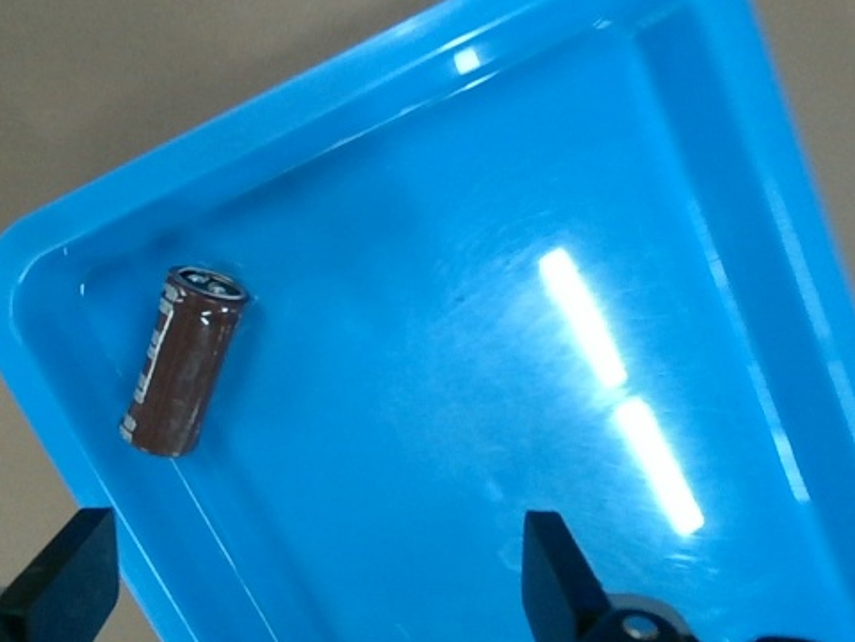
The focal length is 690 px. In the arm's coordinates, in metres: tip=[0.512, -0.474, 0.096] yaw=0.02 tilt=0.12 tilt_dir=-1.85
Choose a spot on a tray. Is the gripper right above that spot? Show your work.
Tray: at (715, 173)
Spot straight below the gripper: (344, 402)
Offset right in the image: about 0.124 m
Offset up in the image: about 0.084 m
Image right, in the arm's axes = (cos(yaw), sin(yaw)) = (cos(0.02), sin(0.02)) = (1.000, 0.020)
Image up, in the arm's axes = (-sin(yaw), cos(yaw)) = (-0.020, 1.000)
Move = offset right * image right + offset up * image up = 0.124 * (1.000, 0.020) + 0.084 * (-0.020, 1.000) = (0.122, 0.086) m
Goal = tip + move = (0.512, -0.474) + (0.122, 0.086) = (0.634, -0.388) m
Distance to move = sqrt(0.122^2 + 0.086^2) = 0.149 m
Lined up (within 0.02 m)? 0.149 >= 0.02, so no
